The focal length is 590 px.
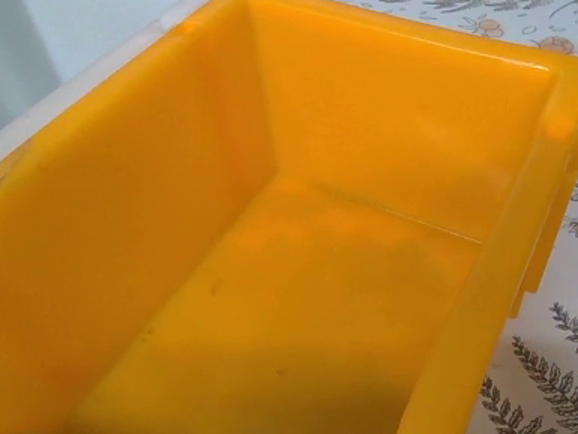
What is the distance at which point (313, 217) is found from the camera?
0.23 meters

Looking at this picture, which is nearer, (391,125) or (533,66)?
(533,66)

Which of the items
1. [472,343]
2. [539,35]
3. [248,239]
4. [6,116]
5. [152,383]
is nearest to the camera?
[472,343]

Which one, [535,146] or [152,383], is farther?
[152,383]

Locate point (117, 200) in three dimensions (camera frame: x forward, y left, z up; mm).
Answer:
(175, 49, 5)

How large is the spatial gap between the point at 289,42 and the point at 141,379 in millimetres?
120

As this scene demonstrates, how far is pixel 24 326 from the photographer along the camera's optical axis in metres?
0.16

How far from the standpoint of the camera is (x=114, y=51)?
179mm

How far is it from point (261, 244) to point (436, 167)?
7.0cm

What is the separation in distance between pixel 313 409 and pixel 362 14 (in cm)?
12.2

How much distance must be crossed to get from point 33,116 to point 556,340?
16.8 cm

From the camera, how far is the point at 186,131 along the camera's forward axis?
19.1 cm

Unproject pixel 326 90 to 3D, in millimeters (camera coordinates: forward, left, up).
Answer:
(204, -13, 44)

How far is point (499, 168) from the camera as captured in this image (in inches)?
7.21

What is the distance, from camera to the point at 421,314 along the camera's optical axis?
192 millimetres

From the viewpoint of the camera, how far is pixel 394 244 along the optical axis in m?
0.21

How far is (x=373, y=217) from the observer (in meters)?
0.22

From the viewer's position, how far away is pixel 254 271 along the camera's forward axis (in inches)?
8.35

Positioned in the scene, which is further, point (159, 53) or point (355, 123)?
point (355, 123)

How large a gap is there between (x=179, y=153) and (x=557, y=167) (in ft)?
0.37

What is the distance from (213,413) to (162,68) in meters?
0.10

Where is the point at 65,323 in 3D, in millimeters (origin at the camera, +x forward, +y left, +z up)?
(170, 63, -30)

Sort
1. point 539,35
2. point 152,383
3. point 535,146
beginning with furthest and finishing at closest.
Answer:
1. point 539,35
2. point 152,383
3. point 535,146
